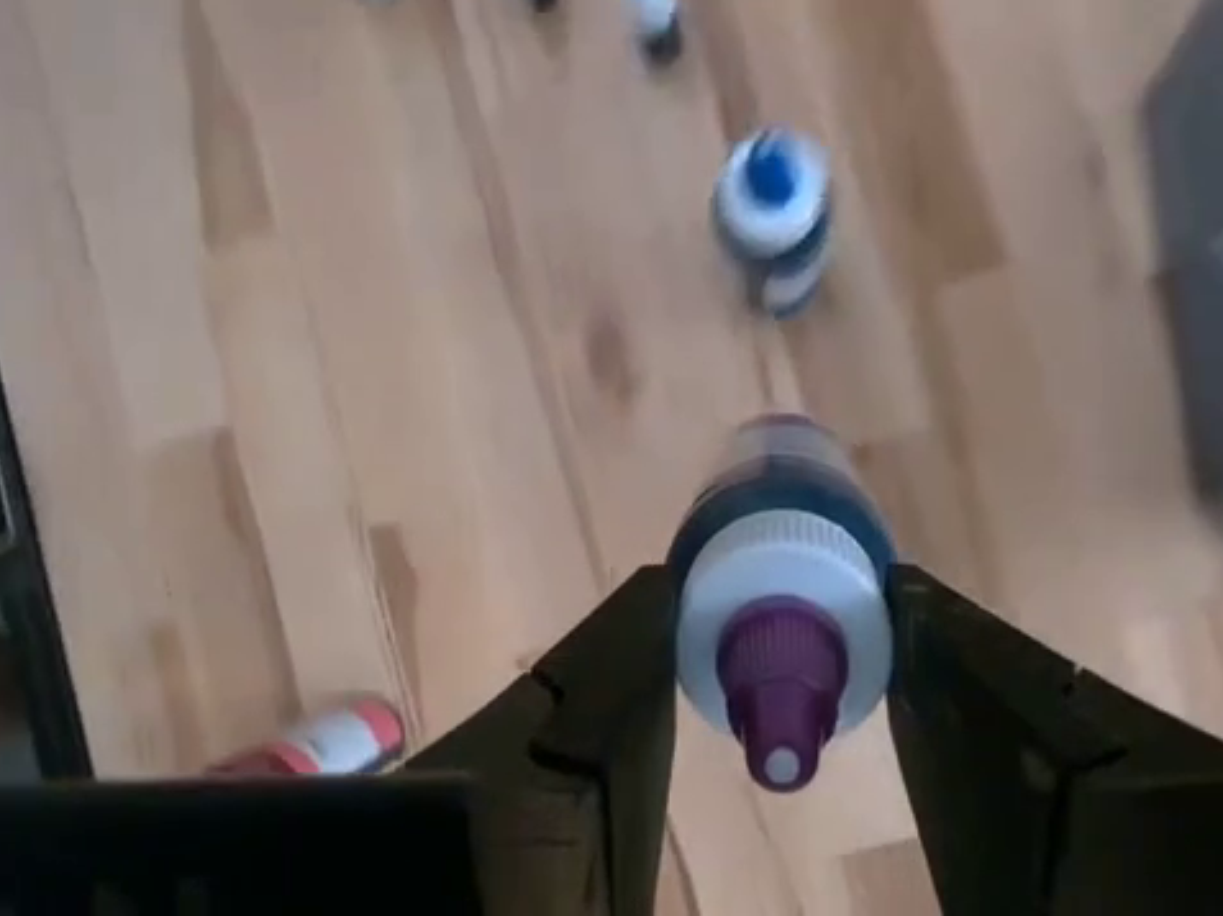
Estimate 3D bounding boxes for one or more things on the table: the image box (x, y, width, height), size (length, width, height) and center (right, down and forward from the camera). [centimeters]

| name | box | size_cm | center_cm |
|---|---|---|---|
| bottle with blue cap | [713, 128, 118, 190] | [3.2, 3.1, 10.3] | [5.2, -6.5, 25.6] |

